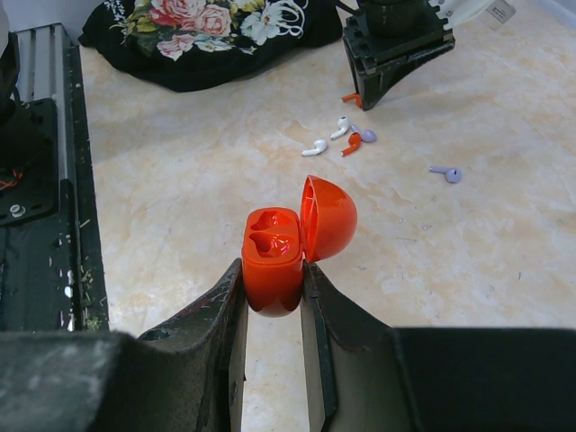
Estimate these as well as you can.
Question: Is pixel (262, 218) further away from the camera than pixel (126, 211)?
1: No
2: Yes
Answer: 1

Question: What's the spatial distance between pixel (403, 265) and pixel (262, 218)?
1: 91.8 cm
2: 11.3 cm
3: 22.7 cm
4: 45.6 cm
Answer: 3

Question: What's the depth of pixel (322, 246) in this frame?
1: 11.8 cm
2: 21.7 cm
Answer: 1

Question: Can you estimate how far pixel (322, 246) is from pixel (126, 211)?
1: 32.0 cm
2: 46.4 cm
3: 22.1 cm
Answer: 1

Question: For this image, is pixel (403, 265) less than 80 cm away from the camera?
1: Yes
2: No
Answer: 1

